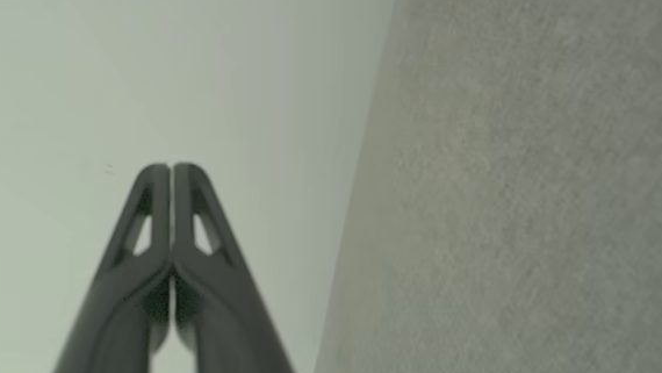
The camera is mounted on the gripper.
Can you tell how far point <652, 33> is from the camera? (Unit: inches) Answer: The depth is 7.0 inches.
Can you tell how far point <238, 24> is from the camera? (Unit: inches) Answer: The depth is 23.6 inches.
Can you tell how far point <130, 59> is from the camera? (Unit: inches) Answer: The depth is 23.3 inches.
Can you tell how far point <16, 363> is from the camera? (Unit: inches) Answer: The depth is 29.1 inches.
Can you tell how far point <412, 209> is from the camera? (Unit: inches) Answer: The depth is 12.9 inches.
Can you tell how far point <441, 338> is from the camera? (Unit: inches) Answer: The depth is 11.7 inches.
